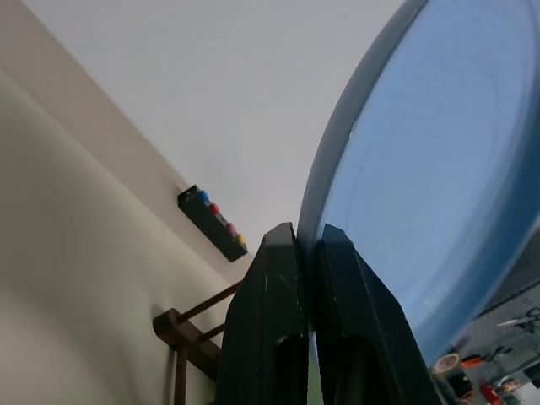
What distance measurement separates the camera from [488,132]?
0.528 feet

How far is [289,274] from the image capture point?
0.07 meters

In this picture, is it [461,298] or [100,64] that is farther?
[100,64]

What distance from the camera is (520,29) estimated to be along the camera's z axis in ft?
0.44

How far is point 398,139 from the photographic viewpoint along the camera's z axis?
0.392 feet

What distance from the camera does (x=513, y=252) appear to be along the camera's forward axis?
19.1 centimetres

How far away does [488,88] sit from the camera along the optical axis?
143mm

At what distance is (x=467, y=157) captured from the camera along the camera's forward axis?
0.526 feet

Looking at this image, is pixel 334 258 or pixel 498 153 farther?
pixel 498 153

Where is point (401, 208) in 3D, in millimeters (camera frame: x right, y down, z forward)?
(55, 2, 139)

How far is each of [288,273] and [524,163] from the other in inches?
7.20

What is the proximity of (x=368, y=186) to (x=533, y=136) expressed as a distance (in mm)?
126

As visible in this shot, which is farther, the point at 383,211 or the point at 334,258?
the point at 383,211

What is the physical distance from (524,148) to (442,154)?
74 millimetres

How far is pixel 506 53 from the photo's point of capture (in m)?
0.14

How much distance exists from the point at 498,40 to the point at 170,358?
33.6cm

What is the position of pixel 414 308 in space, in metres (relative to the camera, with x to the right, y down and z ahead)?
(0.077, 0.055, 0.175)
